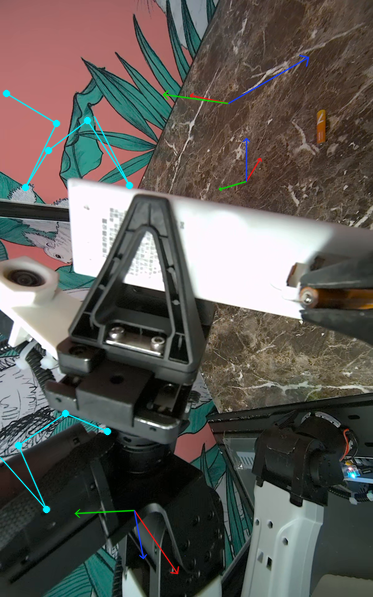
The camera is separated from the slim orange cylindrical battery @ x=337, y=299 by 3.2 in.
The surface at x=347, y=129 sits 11.2 in from the camera.
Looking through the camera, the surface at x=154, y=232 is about 3.7 in away.
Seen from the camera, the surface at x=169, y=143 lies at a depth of 21.4 in.
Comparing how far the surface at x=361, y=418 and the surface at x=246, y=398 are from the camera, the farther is the surface at x=246, y=398.
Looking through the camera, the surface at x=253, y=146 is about 15.1 in away.
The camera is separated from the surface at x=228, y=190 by 17.2 in.
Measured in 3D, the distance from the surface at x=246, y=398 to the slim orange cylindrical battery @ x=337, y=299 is 18.5 in.
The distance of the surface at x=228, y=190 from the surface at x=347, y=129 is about 7.8 in.
